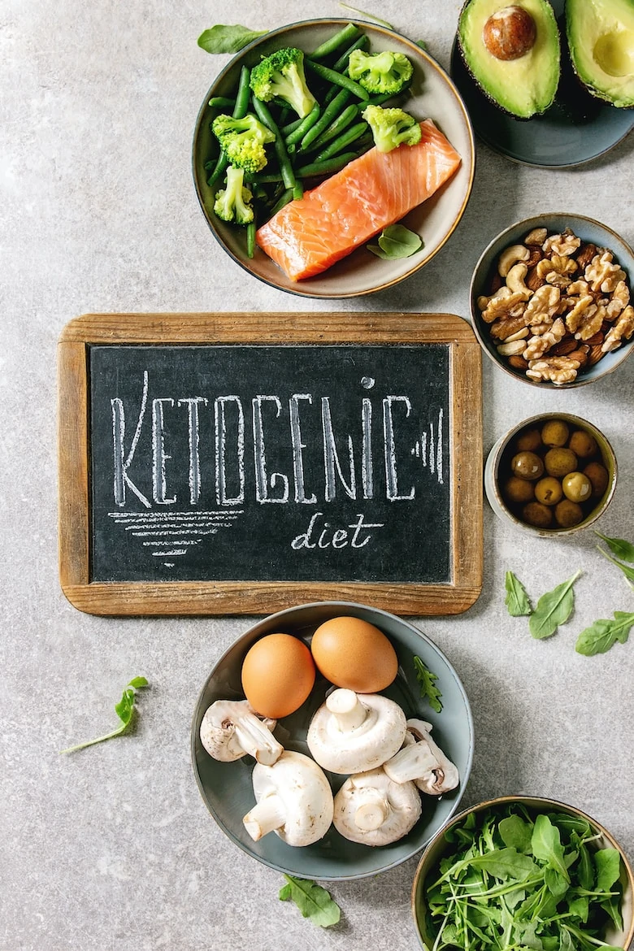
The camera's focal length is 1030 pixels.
Prompt: At what distance from the camera does the salmon fillet appear? Round it.
Response: Looks like 70 centimetres.

Prompt: The green bean @ [276, 144] from the salmon fillet @ [355, 205], distance? Round it.
Response: Approximately 7 centimetres.

Prompt: Report the depth value at the green bean @ [276, 144]. Round it.
Response: 70 centimetres from the camera.

Prompt: From where this photo was taken, how far away is the bowl of olives @ [551, 475]? Round it.
Response: Estimated at 71 centimetres.

Prompt: Using depth, how far is the white mushroom @ [355, 731] from the small ceramic bowl @ [292, 736]? Round it.
Response: Looks like 6 centimetres.

Prompt: The small ceramic bowl @ [292, 736] is how far from the camera? Round it.
Response: I'd say 72 centimetres.

Prompt: depth of the white mushroom @ [355, 731]
Round it.
Response: Depth: 67 centimetres.

